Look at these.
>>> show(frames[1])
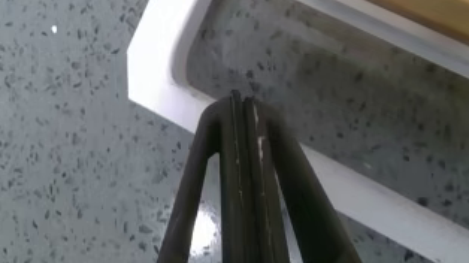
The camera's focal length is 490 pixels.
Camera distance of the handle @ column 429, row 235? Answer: around 14.2 cm
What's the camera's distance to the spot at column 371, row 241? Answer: around 17.9 cm
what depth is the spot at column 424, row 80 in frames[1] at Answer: around 17.4 cm
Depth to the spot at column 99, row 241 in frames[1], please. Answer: around 19.6 cm
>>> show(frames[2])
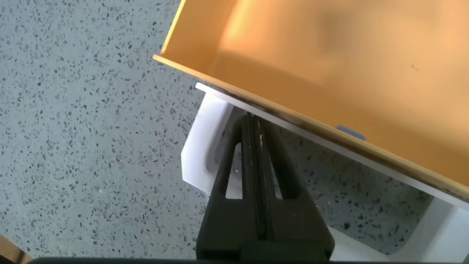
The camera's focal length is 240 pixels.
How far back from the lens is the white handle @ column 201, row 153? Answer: around 13.5 cm
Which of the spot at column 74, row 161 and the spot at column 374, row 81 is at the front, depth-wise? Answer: the spot at column 374, row 81
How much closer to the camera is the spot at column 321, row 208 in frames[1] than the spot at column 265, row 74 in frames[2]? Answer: 6.9 cm
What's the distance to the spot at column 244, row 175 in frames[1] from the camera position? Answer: around 9.4 cm
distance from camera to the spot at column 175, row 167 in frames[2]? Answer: around 17.6 cm
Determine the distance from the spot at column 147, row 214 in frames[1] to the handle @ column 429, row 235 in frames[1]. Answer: around 10.4 cm
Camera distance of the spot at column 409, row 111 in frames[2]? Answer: around 14.0 cm
